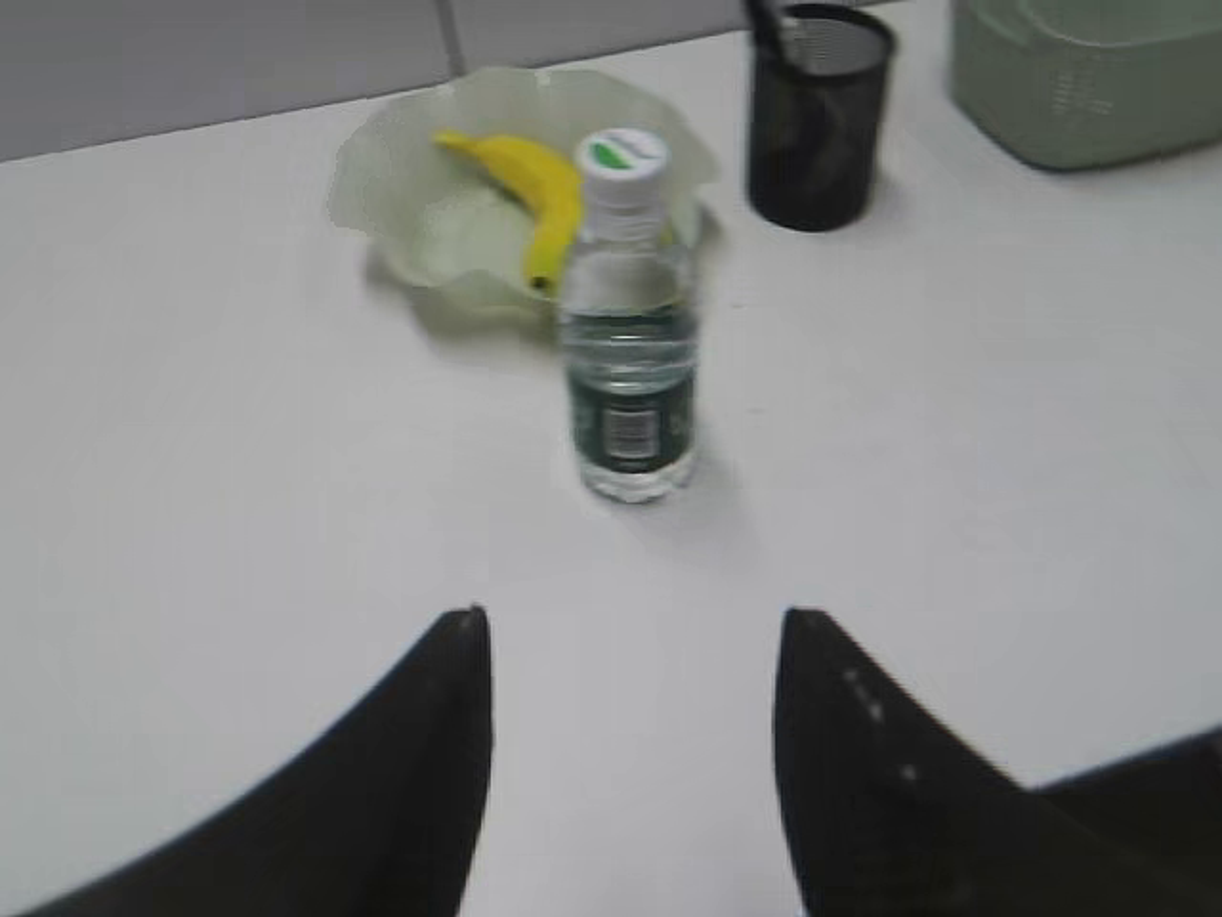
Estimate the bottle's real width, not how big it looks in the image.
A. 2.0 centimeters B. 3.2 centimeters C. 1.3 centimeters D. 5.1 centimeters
D
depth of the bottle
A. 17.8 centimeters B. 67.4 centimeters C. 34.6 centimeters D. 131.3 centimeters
C
